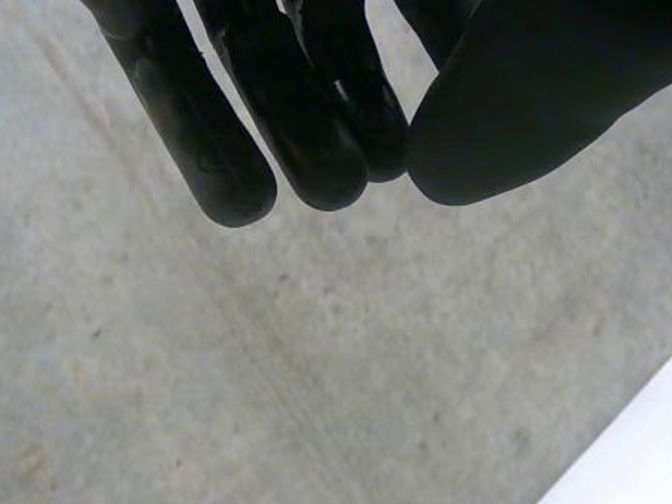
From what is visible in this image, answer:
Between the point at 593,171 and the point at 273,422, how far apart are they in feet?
2.014

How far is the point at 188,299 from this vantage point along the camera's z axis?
0.728m

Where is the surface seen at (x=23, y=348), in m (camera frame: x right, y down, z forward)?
(-0.337, 0.104, 0.678)

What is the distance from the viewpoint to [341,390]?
2.428 feet

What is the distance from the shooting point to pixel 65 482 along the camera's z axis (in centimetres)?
65.7

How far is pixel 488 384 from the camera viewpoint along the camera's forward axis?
78.2 cm

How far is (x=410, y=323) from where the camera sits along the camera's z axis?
0.779m

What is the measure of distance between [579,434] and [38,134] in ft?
2.613

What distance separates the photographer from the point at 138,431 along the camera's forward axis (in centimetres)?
68.3

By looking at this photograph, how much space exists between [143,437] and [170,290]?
165mm

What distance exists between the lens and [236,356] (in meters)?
0.724

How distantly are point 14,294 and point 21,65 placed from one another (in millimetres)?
285

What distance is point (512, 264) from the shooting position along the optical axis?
832 mm

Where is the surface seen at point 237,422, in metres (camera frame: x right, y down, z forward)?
(-0.112, 0.196, 0.706)

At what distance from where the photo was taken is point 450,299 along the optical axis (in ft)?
2.623

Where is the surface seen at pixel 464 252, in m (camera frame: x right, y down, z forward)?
(0.182, 0.001, 0.821)

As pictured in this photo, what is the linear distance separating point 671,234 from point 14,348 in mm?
930

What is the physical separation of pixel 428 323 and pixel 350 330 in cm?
10.7
